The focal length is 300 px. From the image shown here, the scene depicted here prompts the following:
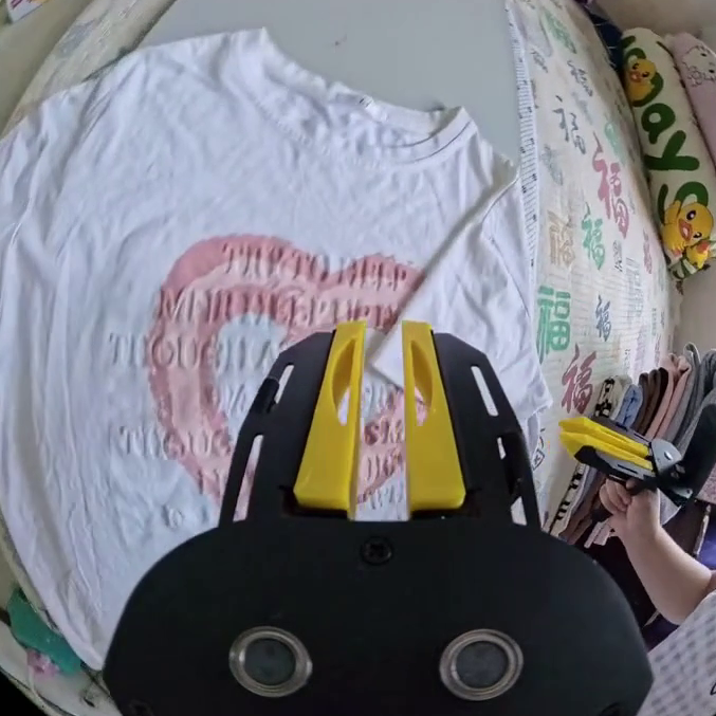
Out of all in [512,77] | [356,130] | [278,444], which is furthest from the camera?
[512,77]

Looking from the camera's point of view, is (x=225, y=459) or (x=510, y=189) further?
(x=510, y=189)

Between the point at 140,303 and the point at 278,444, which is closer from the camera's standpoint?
the point at 278,444

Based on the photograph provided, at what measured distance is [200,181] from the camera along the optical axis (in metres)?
0.180

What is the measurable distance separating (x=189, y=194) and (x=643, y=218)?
109.3 cm

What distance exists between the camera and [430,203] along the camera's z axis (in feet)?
0.839

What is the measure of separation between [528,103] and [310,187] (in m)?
0.415

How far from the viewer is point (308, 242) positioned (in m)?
0.219

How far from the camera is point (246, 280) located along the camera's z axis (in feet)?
0.677

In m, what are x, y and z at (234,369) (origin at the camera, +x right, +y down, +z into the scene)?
(-0.092, 0.010, 0.212)

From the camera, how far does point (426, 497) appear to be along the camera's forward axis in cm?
6.4

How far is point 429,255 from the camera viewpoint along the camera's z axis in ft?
0.863

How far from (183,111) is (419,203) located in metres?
0.227

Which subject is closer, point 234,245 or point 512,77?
point 234,245

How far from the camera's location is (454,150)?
25.6 centimetres

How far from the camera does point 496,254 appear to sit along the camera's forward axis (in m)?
0.299

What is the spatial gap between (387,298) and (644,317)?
83.3 cm

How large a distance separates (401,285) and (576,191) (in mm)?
425

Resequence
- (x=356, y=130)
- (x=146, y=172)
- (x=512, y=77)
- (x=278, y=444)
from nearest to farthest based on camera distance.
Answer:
(x=278, y=444)
(x=146, y=172)
(x=356, y=130)
(x=512, y=77)

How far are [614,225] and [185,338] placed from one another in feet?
2.540

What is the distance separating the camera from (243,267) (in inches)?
8.03

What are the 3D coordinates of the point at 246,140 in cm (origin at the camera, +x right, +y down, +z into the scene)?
(-9.3, -16.8, 18.6)

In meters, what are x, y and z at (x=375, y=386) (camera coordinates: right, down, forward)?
(0.015, 0.025, 0.259)
